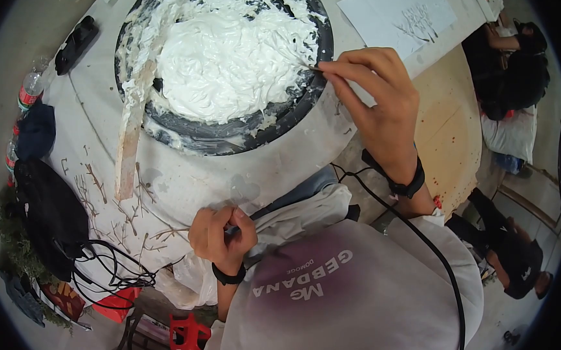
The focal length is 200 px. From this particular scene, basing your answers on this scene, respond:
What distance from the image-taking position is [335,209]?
40.6cm

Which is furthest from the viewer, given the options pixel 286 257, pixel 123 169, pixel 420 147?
pixel 420 147

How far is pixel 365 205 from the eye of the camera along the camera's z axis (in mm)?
1283

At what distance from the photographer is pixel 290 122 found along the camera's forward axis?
0.23 meters

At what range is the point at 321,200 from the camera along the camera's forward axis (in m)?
0.39

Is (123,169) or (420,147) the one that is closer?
(123,169)

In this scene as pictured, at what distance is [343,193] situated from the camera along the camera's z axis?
44.7 cm

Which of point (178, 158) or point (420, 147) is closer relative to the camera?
point (178, 158)

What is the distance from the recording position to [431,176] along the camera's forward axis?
65.0 cm

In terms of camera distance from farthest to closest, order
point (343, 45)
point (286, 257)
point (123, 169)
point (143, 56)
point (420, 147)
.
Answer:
point (420, 147) → point (286, 257) → point (343, 45) → point (123, 169) → point (143, 56)

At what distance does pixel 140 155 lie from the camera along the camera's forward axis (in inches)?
9.41

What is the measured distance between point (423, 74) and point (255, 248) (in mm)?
759

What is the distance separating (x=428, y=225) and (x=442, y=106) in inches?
24.47

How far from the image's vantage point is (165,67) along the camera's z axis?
0.17m

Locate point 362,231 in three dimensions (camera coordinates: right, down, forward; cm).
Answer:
(14.4, 10.0, 31.9)

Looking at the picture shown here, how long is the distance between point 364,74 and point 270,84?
102 mm

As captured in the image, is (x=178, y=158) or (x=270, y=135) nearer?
(x=270, y=135)

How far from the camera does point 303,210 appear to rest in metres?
0.40

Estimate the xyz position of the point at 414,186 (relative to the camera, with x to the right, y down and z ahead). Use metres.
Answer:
(0.177, 0.017, 0.218)

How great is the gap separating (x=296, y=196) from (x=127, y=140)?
0.31 metres

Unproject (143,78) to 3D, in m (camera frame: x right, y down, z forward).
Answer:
(-0.147, -0.103, 0.158)

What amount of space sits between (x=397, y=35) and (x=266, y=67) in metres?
0.27

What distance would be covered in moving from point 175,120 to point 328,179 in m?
0.34
